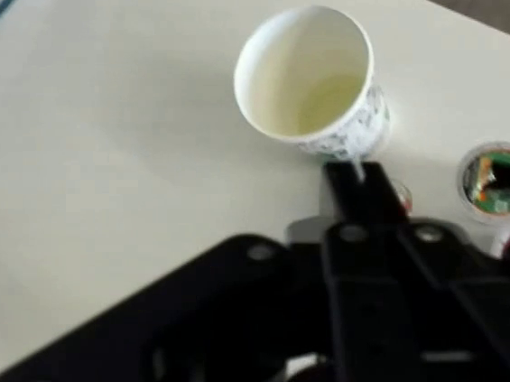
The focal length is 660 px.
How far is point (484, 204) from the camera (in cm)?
40.0
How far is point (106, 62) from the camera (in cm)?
62.3
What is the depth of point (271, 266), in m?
0.116
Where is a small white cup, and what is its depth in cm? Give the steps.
Position in the image: (310, 99)
Edges: (239, 107), (373, 71)
Size in the image = √((373 - 239)² + (107 - 71)²) = 139 px
True size ≈ 9.5 cm
Depth = focal length · true size / size in the image = 660 · 9.5 / 139 = 45.1 cm
